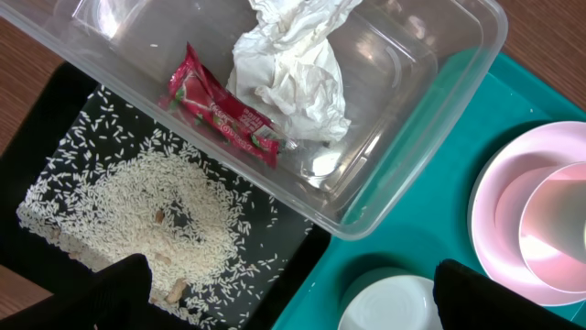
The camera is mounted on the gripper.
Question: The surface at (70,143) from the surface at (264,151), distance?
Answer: 19.6cm

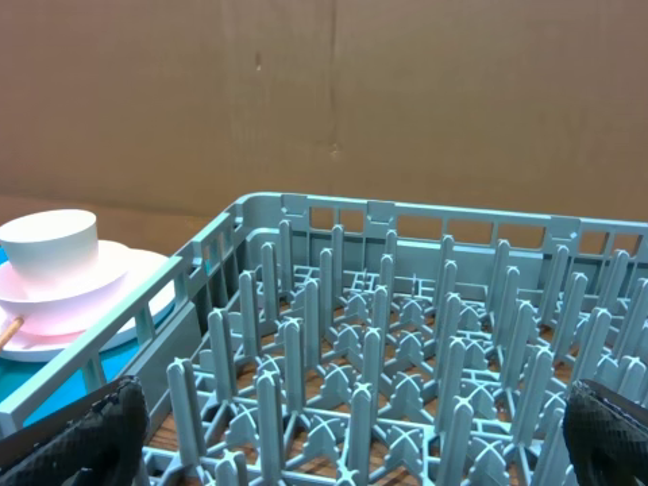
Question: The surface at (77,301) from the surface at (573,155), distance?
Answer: 55.2cm

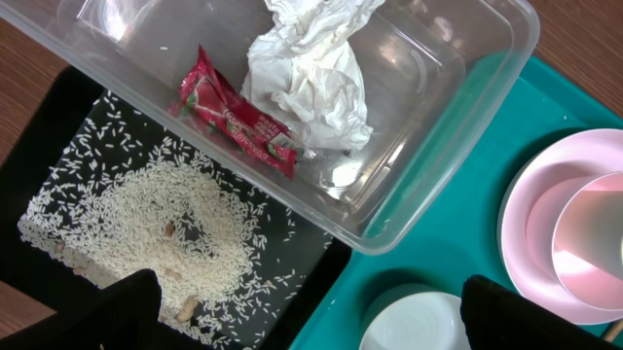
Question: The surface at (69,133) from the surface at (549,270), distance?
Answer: 44.7cm

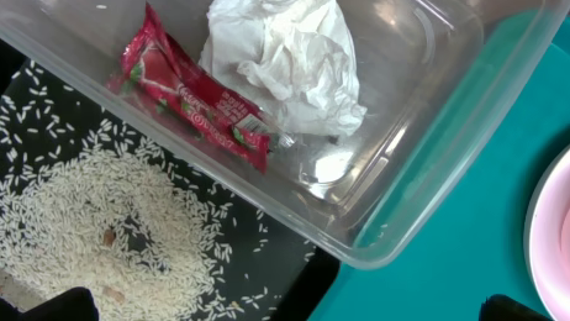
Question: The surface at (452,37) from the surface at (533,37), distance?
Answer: 9.8cm

